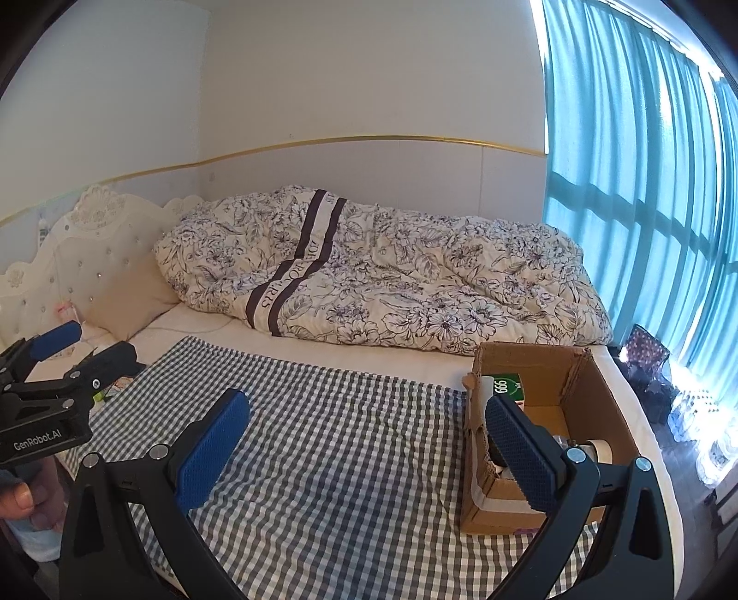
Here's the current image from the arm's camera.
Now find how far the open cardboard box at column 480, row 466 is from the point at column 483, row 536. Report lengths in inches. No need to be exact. My estimate is 6 inches.
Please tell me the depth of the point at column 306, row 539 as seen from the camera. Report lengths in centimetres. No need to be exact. I'd estimate 29 centimetres.
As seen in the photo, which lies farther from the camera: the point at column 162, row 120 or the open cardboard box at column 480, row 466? The point at column 162, row 120.
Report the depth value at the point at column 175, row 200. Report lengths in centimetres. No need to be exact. The point at column 175, row 200 sits about 134 centimetres away.
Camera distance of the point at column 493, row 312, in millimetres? Maybe 674 millimetres.
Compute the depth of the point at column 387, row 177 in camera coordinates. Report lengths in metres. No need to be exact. 1.27 metres from the camera.
